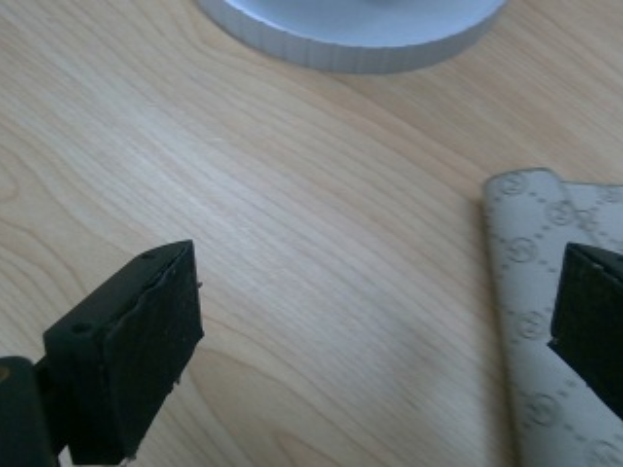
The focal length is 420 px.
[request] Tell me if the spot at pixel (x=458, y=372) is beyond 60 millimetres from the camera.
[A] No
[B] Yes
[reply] [B] Yes
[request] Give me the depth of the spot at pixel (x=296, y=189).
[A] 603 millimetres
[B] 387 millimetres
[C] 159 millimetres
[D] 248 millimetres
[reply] [C] 159 millimetres
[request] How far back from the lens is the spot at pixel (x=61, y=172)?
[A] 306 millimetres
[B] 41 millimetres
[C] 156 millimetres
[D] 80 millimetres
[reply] [C] 156 millimetres
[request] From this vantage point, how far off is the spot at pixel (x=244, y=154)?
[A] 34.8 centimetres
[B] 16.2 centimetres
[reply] [B] 16.2 centimetres
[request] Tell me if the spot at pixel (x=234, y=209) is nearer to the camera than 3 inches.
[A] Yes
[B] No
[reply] [B] No
